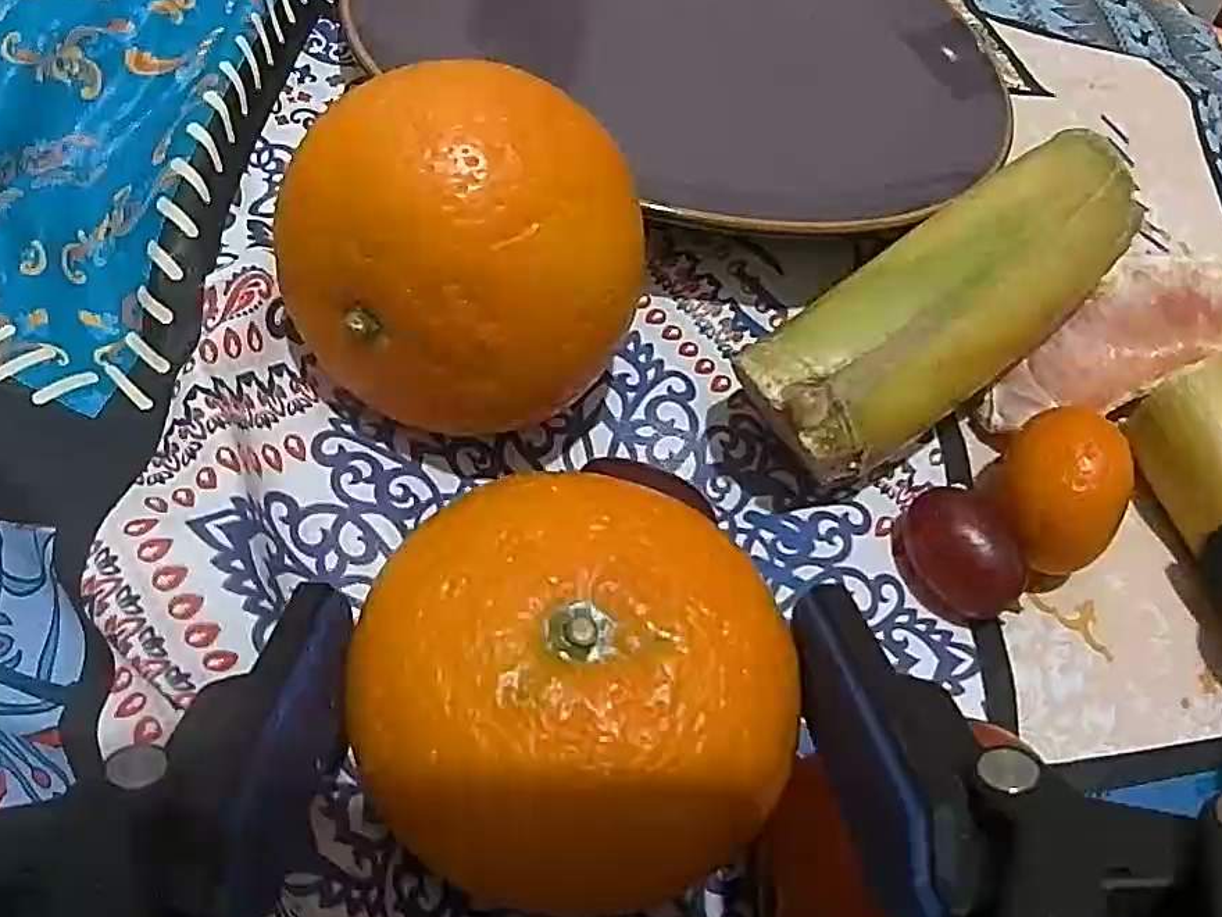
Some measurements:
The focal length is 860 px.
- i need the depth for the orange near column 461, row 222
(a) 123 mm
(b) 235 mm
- a
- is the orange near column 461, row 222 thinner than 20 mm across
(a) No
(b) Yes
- a
